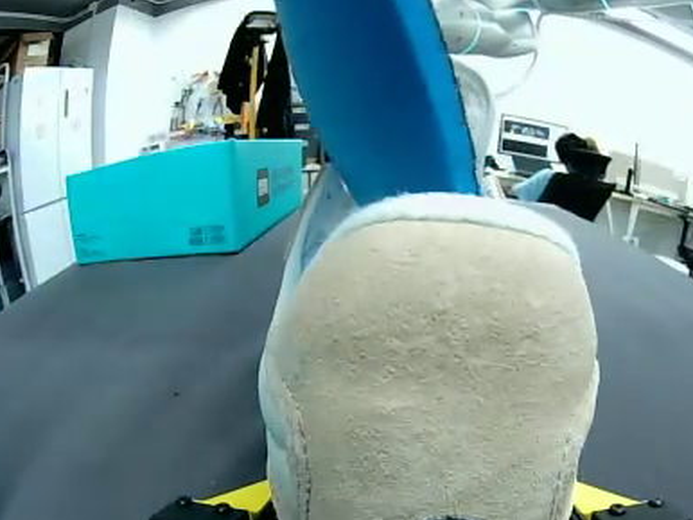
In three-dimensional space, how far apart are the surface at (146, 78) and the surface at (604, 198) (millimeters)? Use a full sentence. distance from the surface at (146, 78) to the surface at (604, 198) is roughly 3953mm
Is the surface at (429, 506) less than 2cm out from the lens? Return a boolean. False
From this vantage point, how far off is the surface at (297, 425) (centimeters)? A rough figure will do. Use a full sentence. Measured from the camera, the surface at (297, 425) is 6cm away.
